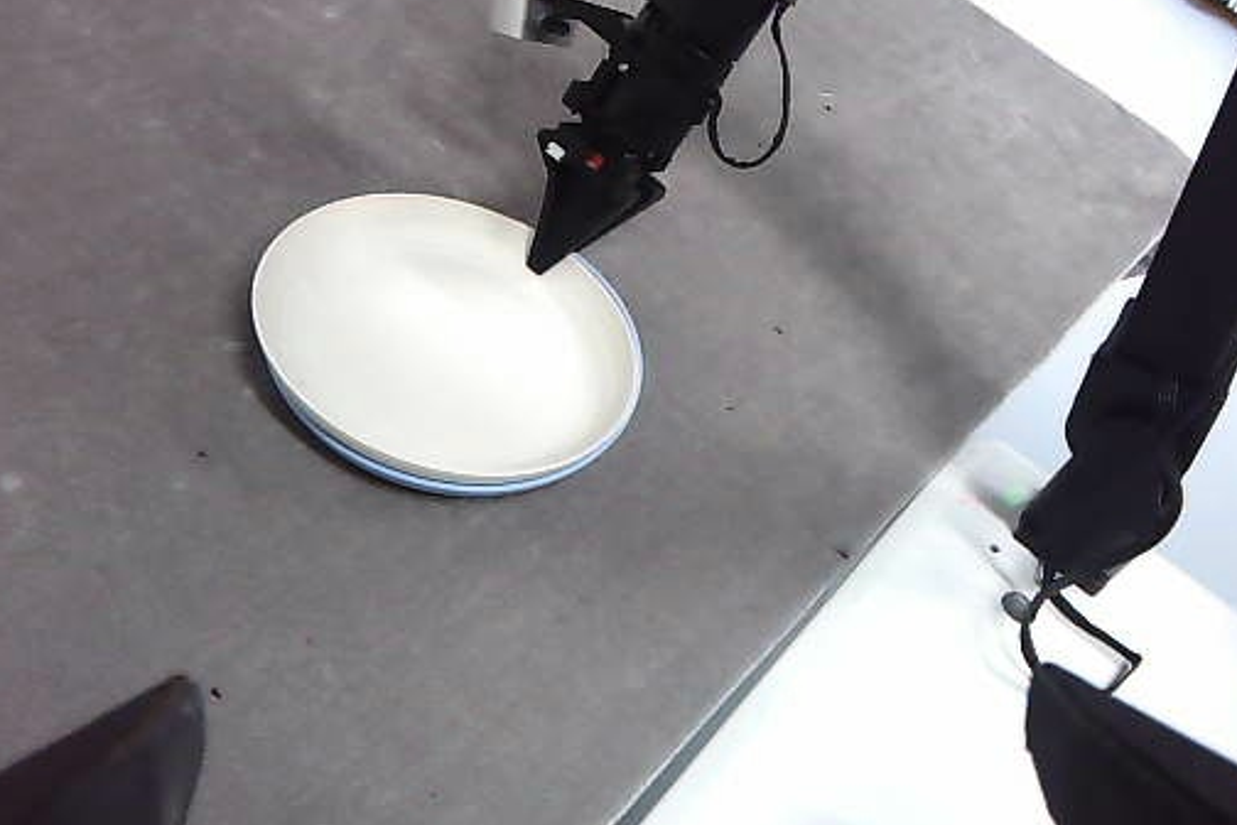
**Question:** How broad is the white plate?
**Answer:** Probably around 20.4cm.

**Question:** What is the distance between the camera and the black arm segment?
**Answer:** I'd say 51.9cm.

